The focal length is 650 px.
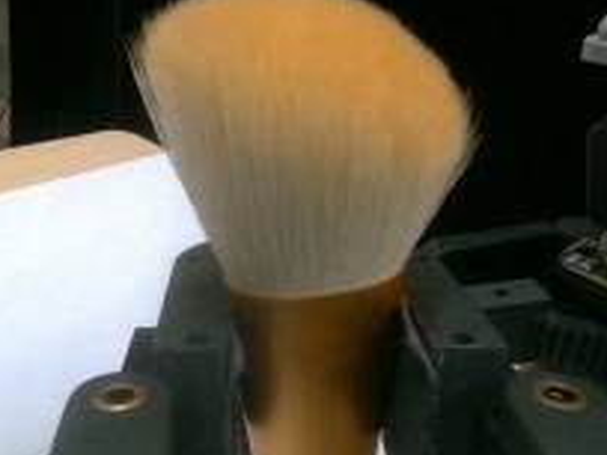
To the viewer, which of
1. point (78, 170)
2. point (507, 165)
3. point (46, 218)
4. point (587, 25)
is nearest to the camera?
point (46, 218)

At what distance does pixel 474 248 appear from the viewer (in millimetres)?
178

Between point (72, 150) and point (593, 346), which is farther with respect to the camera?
point (72, 150)

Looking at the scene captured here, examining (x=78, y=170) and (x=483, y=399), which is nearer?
(x=483, y=399)

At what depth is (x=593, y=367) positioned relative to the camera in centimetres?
15.9

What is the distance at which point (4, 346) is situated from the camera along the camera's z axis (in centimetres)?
31.1

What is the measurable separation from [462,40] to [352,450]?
1077mm

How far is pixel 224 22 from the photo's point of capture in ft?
0.247

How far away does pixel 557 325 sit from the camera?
161mm

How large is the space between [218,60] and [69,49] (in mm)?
1395

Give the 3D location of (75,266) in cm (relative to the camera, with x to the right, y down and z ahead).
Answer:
(-14.3, 2.4, 39.2)

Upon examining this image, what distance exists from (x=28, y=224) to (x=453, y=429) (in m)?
0.404

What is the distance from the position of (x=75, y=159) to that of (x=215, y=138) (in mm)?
545

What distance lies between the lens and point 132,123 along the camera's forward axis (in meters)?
1.507

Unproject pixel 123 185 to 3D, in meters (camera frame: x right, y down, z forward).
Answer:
(-0.145, -0.033, 0.508)

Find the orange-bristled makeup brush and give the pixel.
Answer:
(310, 147)

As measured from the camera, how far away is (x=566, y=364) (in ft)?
0.534

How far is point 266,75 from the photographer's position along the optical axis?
69 mm
